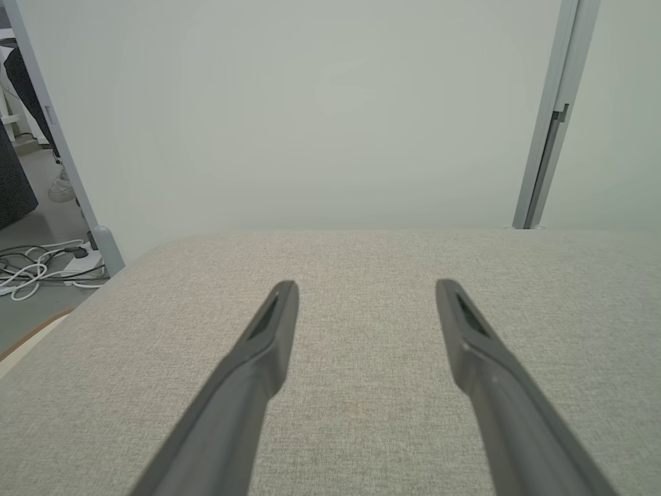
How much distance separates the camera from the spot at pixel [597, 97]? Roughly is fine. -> 24 in
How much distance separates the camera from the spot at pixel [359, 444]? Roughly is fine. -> 8 in
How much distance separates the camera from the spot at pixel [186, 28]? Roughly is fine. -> 26 in
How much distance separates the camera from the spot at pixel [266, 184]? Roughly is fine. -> 31 in
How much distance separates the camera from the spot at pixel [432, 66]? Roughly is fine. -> 25 in
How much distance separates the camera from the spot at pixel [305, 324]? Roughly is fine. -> 12 in
